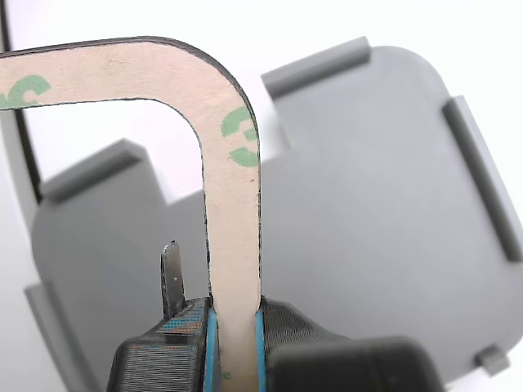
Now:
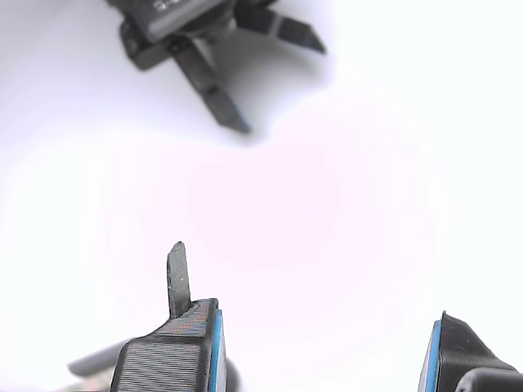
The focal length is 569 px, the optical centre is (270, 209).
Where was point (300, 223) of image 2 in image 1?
out of view
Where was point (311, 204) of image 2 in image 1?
out of view
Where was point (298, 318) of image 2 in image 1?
[472, 39]
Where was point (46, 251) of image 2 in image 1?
out of view
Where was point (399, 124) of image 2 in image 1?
out of view
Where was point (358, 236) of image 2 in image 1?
out of view
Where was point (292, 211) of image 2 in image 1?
out of view
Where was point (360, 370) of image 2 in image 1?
out of view
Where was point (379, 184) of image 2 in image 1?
out of view
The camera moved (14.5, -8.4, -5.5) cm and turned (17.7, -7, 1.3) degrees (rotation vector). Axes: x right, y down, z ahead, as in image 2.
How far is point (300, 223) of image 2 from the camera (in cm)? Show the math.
Same point in image 1: out of view, so can't triangulate
Estimated depth ≈ 39.4 cm
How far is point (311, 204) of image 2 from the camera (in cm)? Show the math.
Same point in image 1: out of view, so can't triangulate
Estimated depth ≈ 39.7 cm
